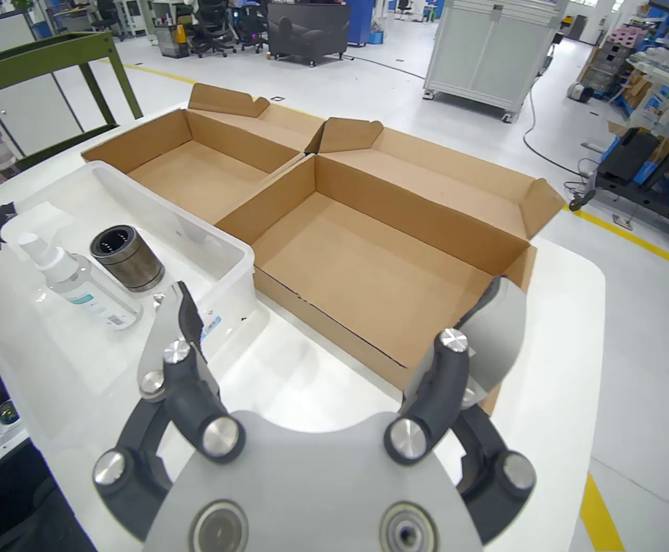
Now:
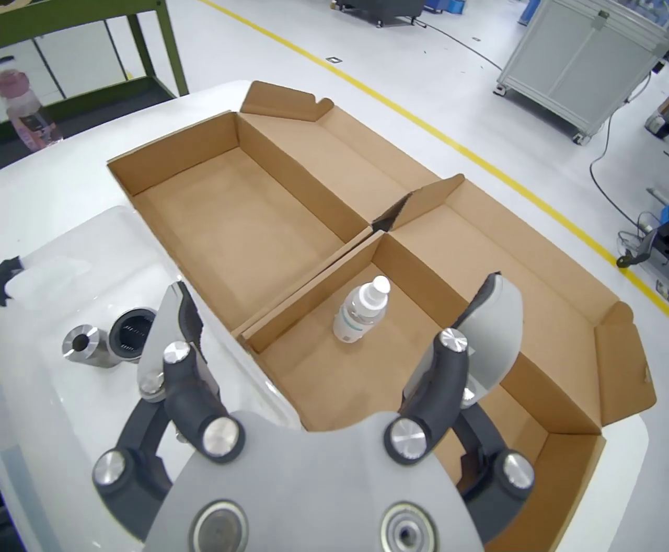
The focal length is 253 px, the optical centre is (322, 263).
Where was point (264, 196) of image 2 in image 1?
[218, 166]
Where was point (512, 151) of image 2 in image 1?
[450, 140]
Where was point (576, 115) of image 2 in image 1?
[499, 99]
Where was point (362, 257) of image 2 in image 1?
[303, 179]
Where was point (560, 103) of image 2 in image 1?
[482, 92]
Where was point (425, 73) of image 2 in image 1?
[360, 95]
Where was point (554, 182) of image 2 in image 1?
[493, 156]
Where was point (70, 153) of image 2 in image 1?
[46, 170]
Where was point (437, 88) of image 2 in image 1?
[373, 104]
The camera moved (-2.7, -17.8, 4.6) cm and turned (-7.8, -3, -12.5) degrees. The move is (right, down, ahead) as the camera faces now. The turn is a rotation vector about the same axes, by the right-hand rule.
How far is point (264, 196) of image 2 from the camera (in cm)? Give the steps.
Match in image 1: (218, 166)
Lens distortion: small
Corrected for the turn = (218, 166) rotated by (7.8, 3, 12.5) degrees = (255, 106)
Shift in y = 106 − 196 = -90 px
Pixels from centre = 106 − 263 = -157 px
Depth = (focal length × move down − pixels from centre × move ahead) ÷ shift = (253 × (-17.8) − (-157) × 4.6) ÷ (-90) = (-4503.4 − (-722.2)) ÷ (-90) = -3781.2 ÷ (-90) = 42.0 cm
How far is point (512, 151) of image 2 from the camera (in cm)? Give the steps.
Match in image 1: (450, 140)
Lens distortion: too large to triangulate
Depth ≈ 171.7 cm
